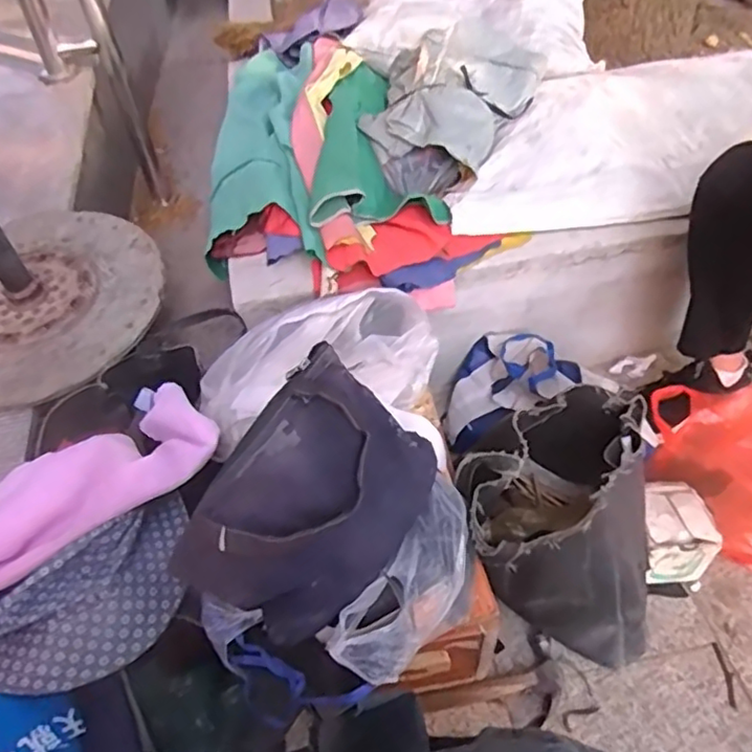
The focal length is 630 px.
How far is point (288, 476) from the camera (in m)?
0.58
